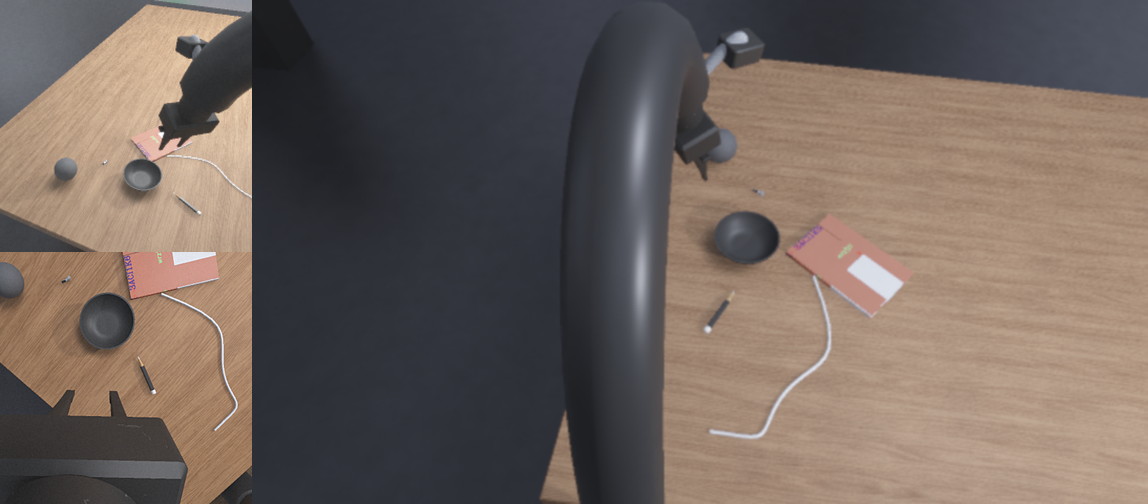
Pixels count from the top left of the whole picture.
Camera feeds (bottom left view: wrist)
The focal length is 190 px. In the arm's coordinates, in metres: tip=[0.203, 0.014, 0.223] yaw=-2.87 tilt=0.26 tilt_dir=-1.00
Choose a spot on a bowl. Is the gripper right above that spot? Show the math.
Bowl: pixel (107, 321)
Going straight down, the gripper lands at: (107, 371)
Gap right in the picture ≈ -0.002 m
Gap up in the picture ≈ 0.111 m
Picture right, in the arm's axes = (cos(yaw), sin(yaw)) = (cos(-2.87), sin(-2.87)) = (-0.963, -0.268)
Picture up, in the arm's axes = (-sin(yaw), cos(yaw)) = (0.268, -0.963)
Move = gap right × picture right + gap up × picture up = -0.002 × (-0.963, -0.268) + 0.111 × (0.268, -0.963) = (0.032, -0.106) m
Goal = tip + move = (0.203, 0.014) + (0.032, -0.106) = (0.235, -0.092) m
Distance to move = √(0.032² + (-0.106)²) = 0.111 m
Lined up (within 0.02 m)? 0.111 ≥ 0.02, so no
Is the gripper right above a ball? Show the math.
Ball: pixel (6, 280)
Going straight down, the gripper lands at: (107, 371)
Gap right in the picture ≈ -0.195 m
Gap up in the picture ≈ 0.174 m
Picture right, in the arm's axes = (cos(yaw), sin(yaw)) = (cos(-2.87), sin(-2.87)) = (-0.963, -0.268)
Picture up, in the arm's axes = (-sin(yaw), cos(yaw)) = (0.268, -0.963)
Move = gap right × picture right + gap up × picture up = -0.195 × (-0.963, -0.268) + 0.174 × (0.268, -0.963) = (0.234, -0.115) m
Goal = tip + move = (0.203, 0.014) + (0.234, -0.115) = (0.437, -0.101) m
Distance to move = √(0.234² + (-0.115)²) = 0.261 m
Lined up (within 0.02 m)? 0.261 ≥ 0.02, so no
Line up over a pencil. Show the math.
Pencil: pixel (147, 377)
Going straight down, the gripper lands at: (107, 371)
Gap right in the picture ≈ 0.089 m
Gap up in the picture ≈ -0.009 m
Picture right, in the arm's axes = (cos(yaw), sin(yaw)) = (cos(-2.87), sin(-2.87)) = (-0.963, -0.268)
Picture up, in the arm's axes = (-sin(yaw), cos(yaw)) = (0.268, -0.963)
Move = gap right × picture right + gap up × picture up = 0.089 × (-0.963, -0.268) + (-0.009) × (0.268, -0.963) = (-0.088, -0.015) m
Goal = tip + move = (0.203, 0.014) + (-0.088, -0.015) = (0.115, -0.001) m
Distance to move = √((-0.088)² + (-0.015)²) = 0.089 m
Already lined up (within 0.02 m)? 0.089 ≥ 0.02, so no
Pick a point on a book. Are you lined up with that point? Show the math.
Book: pixel (167, 271)
Going straight down, the gripper lands at: (107, 371)
Gap right in the picture ≈ 0.119 m
Gap up in the picture ≈ 0.210 m
Picture right, in the arm's axes = (cos(yaw), sin(yaw)) = (cos(-2.87), sin(-2.87)) = (-0.963, -0.268)
Picture up, in the arm's axes = (-sin(yaw), cos(yaw)) = (0.268, -0.963)
Move = gap right × picture right + gap up × picture up = 0.119 × (-0.963, -0.268) + 0.210 × (0.268, -0.963) = (-0.058, -0.234) m
Goal = tip + move = (0.203, 0.014) + (-0.058, -0.234) = (0.145, -0.220) m
Distance to move = √((-0.058)² + (-0.234)²) = 0.241 m
Lined up (within 0.02 m)? 0.241 ≥ 0.02, so no
